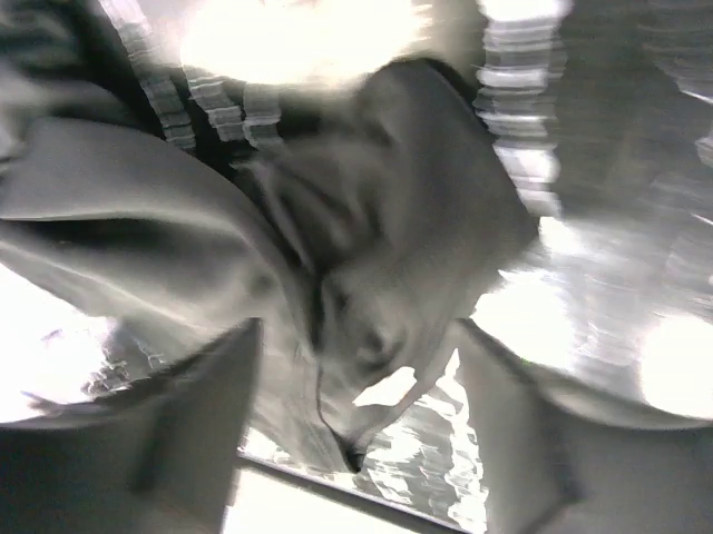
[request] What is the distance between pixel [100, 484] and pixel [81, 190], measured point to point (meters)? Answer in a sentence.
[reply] The distance from pixel [100, 484] to pixel [81, 190] is 0.148 meters.
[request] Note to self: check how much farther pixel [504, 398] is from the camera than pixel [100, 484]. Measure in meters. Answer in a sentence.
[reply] The depth of pixel [504, 398] exceeds that of pixel [100, 484] by 0.041 meters.
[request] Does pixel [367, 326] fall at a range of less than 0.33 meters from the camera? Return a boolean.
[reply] True
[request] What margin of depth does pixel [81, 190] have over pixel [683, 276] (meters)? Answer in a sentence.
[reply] Depth-wise, pixel [81, 190] exceeds pixel [683, 276] by 0.027 meters.
